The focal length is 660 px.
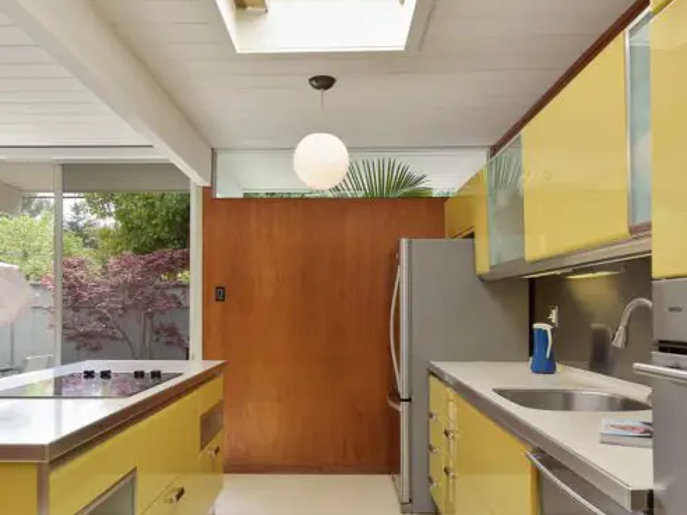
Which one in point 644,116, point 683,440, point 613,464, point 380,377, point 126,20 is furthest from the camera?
point 380,377

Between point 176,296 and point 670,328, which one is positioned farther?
point 176,296

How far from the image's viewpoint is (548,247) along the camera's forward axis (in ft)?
8.20

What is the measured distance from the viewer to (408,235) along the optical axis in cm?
505

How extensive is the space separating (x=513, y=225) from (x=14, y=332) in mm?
4116

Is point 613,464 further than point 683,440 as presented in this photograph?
Yes

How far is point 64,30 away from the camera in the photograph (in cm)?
234

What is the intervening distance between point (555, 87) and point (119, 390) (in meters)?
2.71

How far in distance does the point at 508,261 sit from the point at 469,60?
100cm

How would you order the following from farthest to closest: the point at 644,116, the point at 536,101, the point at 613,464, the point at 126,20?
the point at 536,101, the point at 126,20, the point at 644,116, the point at 613,464

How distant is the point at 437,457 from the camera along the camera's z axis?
353 cm

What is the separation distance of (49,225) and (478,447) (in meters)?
4.05

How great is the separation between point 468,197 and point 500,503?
2248mm

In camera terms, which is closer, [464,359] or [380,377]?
[464,359]

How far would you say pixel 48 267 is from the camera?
5.13 metres

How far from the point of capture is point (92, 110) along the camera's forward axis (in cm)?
415

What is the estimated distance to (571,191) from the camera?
2.25 m

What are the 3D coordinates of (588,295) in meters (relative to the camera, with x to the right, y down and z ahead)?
(1.16, 0.19, 3.16)

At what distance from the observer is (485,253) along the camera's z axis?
11.9 ft

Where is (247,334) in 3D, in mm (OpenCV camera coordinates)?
(-735, 596, 4951)

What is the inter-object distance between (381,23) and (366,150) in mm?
2053

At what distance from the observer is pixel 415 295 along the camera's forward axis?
395 centimetres

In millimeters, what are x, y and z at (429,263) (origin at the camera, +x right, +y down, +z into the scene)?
(513, 44, 3979)
